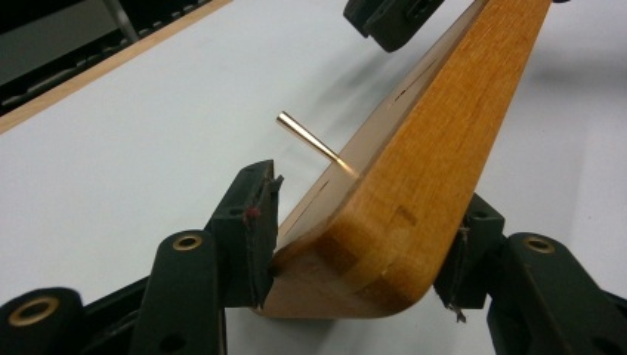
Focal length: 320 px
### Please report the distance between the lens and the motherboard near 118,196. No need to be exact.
Motherboard not found

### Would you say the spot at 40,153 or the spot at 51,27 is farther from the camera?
The spot at 51,27

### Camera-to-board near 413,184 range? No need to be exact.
0.07 metres

